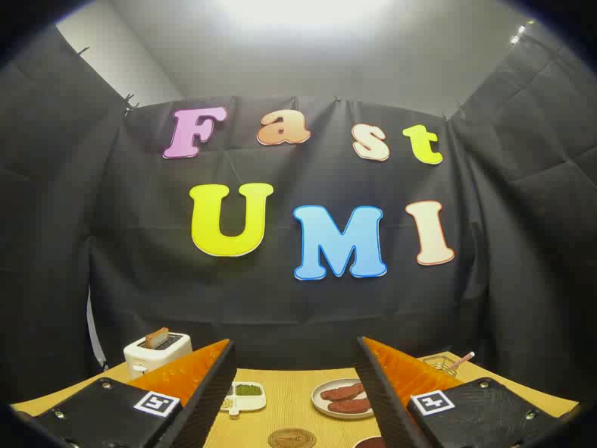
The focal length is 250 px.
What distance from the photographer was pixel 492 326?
665 millimetres

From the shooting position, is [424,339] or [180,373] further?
[424,339]

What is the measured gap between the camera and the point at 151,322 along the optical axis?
707 millimetres

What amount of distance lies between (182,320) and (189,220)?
403mm

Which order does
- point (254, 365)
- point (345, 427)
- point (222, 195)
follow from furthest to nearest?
point (222, 195) → point (254, 365) → point (345, 427)

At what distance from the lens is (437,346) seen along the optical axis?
74.4 centimetres

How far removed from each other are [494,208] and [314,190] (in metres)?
0.758

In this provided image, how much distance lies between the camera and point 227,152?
0.945 m

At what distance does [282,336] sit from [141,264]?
0.584m

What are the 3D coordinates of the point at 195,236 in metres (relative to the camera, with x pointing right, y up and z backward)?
(-0.361, -0.046, -0.816)

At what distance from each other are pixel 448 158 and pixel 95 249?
1614mm

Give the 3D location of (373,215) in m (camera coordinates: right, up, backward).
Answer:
(0.281, 0.039, -0.898)

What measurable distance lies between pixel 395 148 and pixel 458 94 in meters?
1.666

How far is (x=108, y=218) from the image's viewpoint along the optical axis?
797 mm

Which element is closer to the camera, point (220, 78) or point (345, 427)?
point (345, 427)

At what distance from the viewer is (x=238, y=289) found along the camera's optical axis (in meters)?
0.777

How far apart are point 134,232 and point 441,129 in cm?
151.5

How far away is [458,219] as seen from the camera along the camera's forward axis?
0.894 m

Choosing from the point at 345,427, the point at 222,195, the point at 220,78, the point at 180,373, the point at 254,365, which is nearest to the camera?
the point at 180,373

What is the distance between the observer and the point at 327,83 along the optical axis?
1764mm

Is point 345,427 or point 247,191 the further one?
point 247,191

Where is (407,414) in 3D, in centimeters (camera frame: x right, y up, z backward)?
(3.9, -7.6, -5.6)

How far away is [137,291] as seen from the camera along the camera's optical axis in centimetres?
73.5
